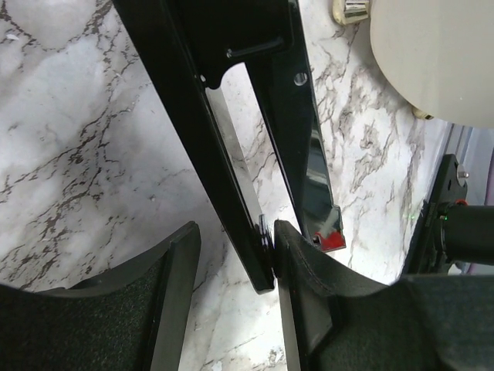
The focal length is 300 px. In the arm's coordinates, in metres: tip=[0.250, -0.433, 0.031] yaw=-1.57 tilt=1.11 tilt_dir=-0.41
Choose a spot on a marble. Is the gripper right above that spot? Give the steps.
Marble: pixel (100, 182)
Where the gripper would land: (217, 226)
Error right in the picture ≈ -0.058 m
Error up in the picture ≈ 0.019 m
Picture right, in the arm's axes = (cos(yaw), sin(yaw)) = (cos(-1.57), sin(-1.57)) = (0.001, -1.000)
Picture up, in the arm's axes = (-sin(yaw), cos(yaw)) = (1.000, 0.001)
Move = error right * picture right + error up * picture up = -0.058 * (0.001, -1.000) + 0.019 * (1.000, 0.001) = (0.019, 0.058) m
Goal = tip + move = (0.250, -0.433) + (0.019, 0.058) = (0.269, -0.375) m
Length of the move = sqrt(0.019^2 + 0.058^2) = 0.061 m
Lined up (within 0.02 m)? 0.061 >= 0.02, so no
